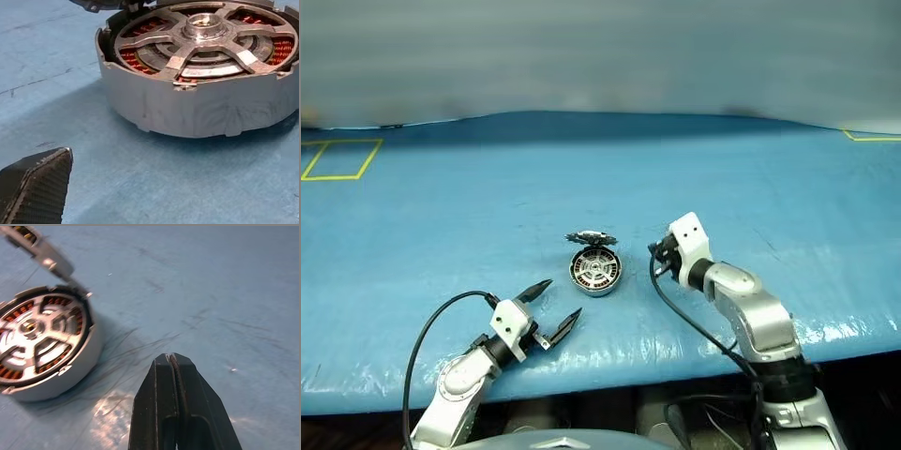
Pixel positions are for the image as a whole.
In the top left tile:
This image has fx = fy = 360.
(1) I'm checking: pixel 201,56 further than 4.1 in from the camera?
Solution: yes
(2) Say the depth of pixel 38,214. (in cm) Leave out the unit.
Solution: 8.0
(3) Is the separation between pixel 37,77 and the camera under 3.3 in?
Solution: no
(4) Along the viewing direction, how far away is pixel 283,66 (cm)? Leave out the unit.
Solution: 13.6
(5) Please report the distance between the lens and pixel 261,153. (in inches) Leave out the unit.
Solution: 5.6
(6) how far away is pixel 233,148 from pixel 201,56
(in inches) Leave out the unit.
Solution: 1.6
